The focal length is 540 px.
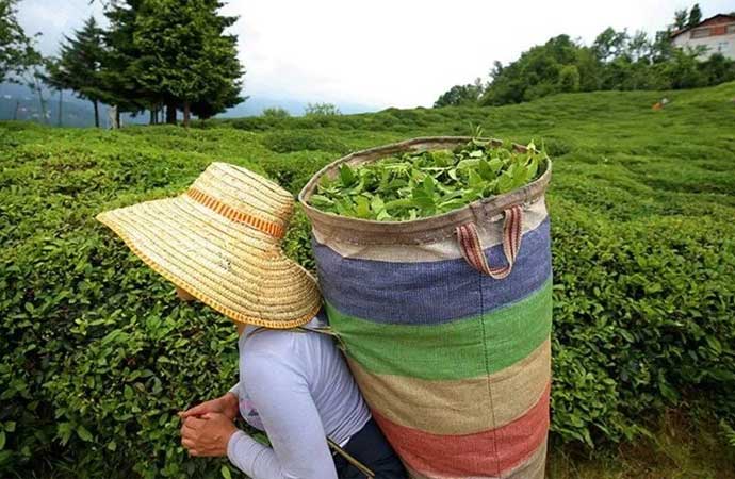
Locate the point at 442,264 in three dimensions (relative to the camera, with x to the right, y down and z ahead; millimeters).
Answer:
(153, 51, 1106)

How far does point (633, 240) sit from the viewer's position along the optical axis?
2.98 m

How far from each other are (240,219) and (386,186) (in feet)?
1.18

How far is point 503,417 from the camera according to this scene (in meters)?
1.28

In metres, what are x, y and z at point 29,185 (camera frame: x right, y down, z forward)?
(-2.16, -0.34, 3.47)

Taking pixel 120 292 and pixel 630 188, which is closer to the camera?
pixel 120 292

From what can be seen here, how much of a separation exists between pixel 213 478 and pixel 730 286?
252 cm

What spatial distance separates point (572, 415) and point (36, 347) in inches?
87.7

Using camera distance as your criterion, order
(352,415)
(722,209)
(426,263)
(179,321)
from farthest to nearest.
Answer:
(722,209)
(179,321)
(352,415)
(426,263)

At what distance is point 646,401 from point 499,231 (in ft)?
6.41

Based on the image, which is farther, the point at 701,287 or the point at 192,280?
the point at 701,287

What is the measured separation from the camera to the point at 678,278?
268 cm

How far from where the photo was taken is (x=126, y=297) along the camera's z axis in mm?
2289

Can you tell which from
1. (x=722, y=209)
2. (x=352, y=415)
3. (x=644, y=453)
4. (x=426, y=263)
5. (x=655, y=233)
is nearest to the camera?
(x=426, y=263)

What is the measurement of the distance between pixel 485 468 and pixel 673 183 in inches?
387

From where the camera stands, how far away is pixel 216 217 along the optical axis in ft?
4.29

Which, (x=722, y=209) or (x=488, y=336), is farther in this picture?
(x=722, y=209)

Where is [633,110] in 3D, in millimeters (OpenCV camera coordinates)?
(12375, -6026, 25344)

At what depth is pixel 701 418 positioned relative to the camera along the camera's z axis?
2654 millimetres

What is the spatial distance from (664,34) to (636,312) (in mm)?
62219

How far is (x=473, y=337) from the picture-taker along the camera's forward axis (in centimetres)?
118

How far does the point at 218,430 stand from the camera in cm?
147

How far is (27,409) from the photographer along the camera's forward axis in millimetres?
2270
